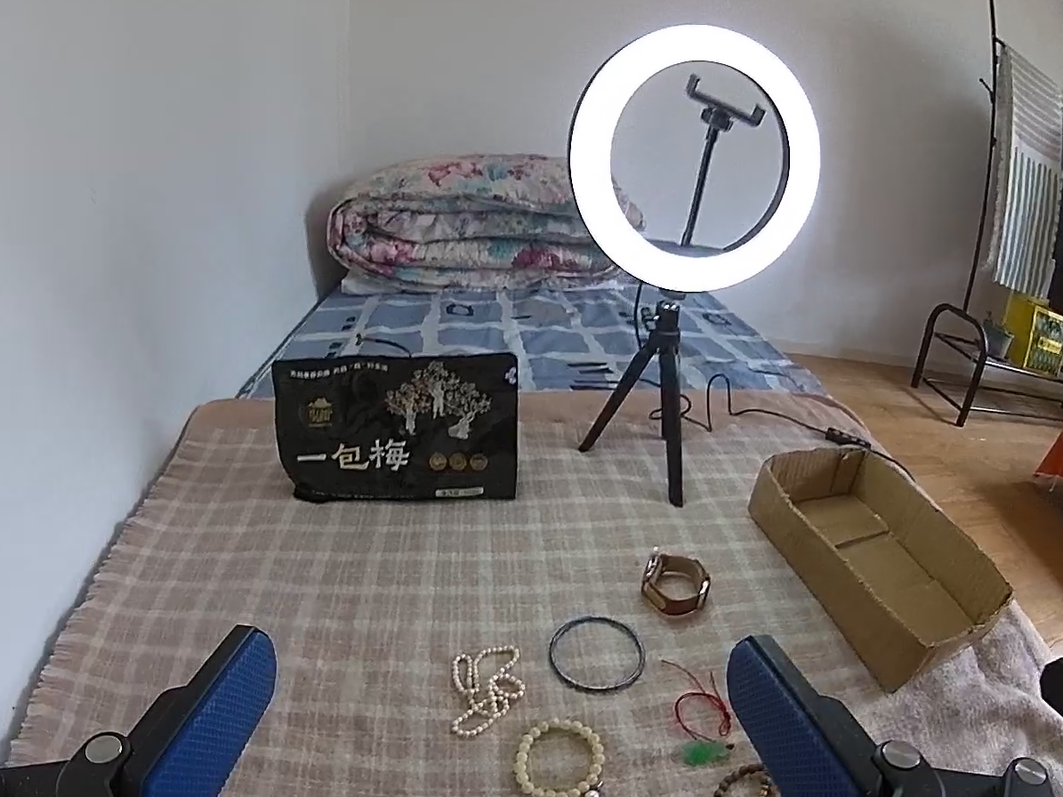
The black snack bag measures 14.2cm across.
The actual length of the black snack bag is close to 23.5cm.
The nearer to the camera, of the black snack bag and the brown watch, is the brown watch.
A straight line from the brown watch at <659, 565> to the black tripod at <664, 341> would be 22.7cm long.
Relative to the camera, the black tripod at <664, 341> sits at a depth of 52.4cm.
